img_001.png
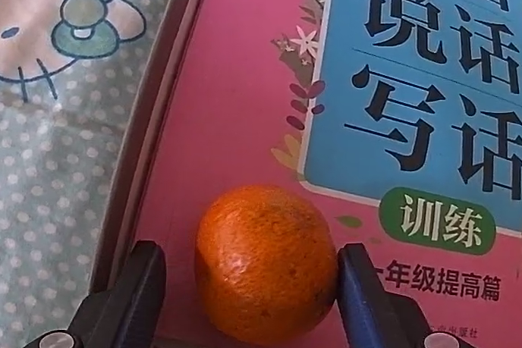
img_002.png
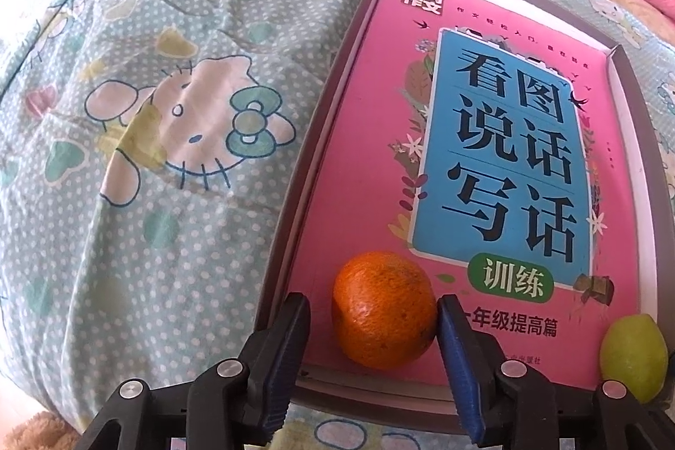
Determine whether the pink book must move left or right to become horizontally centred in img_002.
left
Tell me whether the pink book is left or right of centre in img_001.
right
